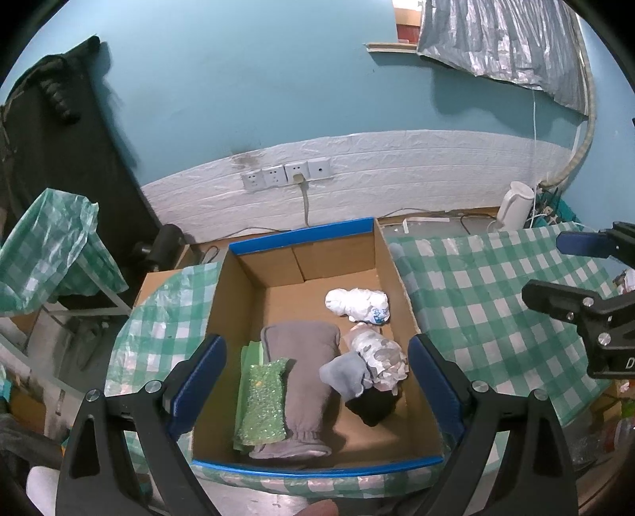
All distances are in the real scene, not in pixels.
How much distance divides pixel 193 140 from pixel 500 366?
1052 mm

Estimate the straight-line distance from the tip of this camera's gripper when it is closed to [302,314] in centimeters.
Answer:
25.5

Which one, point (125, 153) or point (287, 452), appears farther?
point (125, 153)

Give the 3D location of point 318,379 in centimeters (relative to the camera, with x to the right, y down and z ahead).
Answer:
(0.3, 12.8, 25.7)

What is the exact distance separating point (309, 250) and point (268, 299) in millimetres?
117

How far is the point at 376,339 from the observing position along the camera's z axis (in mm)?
271

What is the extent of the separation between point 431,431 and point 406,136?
860mm

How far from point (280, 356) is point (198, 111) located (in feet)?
2.690

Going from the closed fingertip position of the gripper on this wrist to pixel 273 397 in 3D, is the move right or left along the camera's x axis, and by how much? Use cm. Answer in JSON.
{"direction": "left", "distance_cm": 4.7}

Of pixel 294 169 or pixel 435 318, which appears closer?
pixel 435 318

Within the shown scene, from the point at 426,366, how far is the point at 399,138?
85.7 centimetres

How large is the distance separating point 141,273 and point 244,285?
2.640 ft

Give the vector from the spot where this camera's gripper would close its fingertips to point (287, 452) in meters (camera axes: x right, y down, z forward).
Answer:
(-0.028, 0.148, 0.058)

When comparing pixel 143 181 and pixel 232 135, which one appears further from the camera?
pixel 143 181

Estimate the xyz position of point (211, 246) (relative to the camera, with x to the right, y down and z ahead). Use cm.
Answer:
(-51.0, -10.0, 110.9)

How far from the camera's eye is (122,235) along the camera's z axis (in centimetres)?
75.3

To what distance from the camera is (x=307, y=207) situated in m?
0.976

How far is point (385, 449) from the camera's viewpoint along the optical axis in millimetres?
224

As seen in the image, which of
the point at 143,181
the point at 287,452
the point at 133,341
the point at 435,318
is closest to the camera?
the point at 287,452

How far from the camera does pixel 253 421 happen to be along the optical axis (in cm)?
22.5

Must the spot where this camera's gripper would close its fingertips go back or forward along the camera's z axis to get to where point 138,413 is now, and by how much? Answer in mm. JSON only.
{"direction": "back", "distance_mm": 80}

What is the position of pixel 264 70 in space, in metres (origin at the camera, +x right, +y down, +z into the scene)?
(-0.159, -0.610, 0.562)

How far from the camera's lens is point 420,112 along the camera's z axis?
2.155ft

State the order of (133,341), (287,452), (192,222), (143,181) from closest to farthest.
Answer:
(287,452), (133,341), (143,181), (192,222)

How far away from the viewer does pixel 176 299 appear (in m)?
0.439

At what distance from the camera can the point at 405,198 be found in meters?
0.934

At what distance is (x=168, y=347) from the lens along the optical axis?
38.0 centimetres
